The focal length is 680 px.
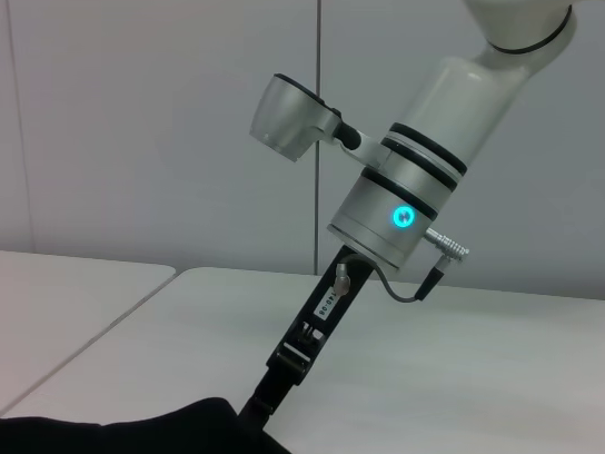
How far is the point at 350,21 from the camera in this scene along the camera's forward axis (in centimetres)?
75.4

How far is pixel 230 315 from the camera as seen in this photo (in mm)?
696

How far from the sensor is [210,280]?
0.80 metres

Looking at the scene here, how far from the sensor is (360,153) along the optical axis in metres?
0.42

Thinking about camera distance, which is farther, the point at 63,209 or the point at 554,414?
the point at 63,209

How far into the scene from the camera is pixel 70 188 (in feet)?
2.88

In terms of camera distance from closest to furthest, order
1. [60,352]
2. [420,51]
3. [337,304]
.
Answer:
1. [337,304]
2. [60,352]
3. [420,51]

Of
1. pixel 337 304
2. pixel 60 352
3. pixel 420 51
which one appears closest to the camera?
pixel 337 304

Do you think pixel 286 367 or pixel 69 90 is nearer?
pixel 286 367

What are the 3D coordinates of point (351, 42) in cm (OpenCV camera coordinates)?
(5.5, -20.5, 75.9)

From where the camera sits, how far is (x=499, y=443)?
47.4 cm

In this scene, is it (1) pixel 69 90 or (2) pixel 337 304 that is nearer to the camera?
(2) pixel 337 304

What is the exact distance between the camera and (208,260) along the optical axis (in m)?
0.87

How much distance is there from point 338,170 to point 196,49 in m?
0.22

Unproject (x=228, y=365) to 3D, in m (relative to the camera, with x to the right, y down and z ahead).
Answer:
(-0.064, 0.120, 0.587)

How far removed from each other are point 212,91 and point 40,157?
0.25m

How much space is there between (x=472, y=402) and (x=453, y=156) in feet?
0.71

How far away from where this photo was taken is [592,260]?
76.4 centimetres

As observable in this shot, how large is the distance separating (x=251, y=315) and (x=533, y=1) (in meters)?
0.42

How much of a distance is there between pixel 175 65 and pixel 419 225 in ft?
1.59

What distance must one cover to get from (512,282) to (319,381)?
1.080 feet

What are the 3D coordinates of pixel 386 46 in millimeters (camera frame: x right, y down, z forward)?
(93, -200, 753)

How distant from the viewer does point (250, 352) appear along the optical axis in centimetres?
61.2
